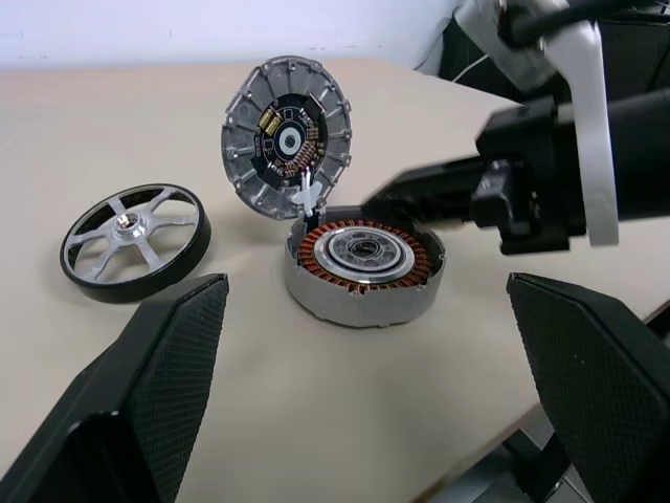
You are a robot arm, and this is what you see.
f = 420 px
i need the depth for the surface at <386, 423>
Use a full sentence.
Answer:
The distance between the camera and the surface at <386, 423> comes out to 175 mm.
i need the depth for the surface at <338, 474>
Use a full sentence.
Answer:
The distance between the camera and the surface at <338, 474> comes out to 155 mm.
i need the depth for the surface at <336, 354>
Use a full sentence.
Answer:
The distance between the camera and the surface at <336, 354> comes out to 206 mm.
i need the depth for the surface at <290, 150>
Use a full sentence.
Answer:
The distance between the camera and the surface at <290, 150> comes out to 245 mm.
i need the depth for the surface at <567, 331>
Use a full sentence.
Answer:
The distance between the camera and the surface at <567, 331> comes out to 77 mm.
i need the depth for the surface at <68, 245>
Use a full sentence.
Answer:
The distance between the camera and the surface at <68, 245> comes out to 231 mm.
